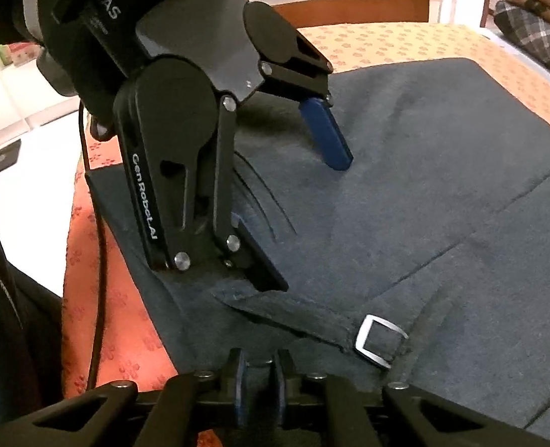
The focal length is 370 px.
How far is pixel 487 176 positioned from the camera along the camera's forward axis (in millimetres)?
236

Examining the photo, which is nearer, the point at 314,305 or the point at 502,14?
the point at 314,305

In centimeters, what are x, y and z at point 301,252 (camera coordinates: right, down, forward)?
(1.5, 1.6, 21.6)

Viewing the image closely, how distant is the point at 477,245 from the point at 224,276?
15.2cm

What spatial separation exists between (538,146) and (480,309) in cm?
17.2

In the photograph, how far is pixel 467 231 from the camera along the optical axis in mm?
211

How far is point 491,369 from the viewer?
0.509ft

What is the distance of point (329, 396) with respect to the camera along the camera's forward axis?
83mm

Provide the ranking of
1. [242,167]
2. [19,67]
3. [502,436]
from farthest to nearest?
[19,67] > [242,167] > [502,436]

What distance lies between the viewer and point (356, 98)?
0.293m

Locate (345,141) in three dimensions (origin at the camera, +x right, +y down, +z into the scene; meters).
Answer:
(0.048, -0.057, 0.248)

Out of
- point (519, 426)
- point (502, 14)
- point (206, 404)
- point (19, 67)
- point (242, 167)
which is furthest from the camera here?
point (19, 67)

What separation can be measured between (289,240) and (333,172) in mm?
63

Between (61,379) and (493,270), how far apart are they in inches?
10.52

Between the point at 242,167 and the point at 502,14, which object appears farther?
the point at 502,14

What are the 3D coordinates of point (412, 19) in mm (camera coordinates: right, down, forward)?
(270, -410, 625)

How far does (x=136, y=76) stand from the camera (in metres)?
0.137

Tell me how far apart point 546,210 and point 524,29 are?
40.5cm

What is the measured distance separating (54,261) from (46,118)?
114.0cm

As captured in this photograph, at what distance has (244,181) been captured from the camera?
0.250m

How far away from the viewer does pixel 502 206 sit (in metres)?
0.218

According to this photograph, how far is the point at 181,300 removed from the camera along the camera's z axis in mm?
198

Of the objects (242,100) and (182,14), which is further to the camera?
(242,100)
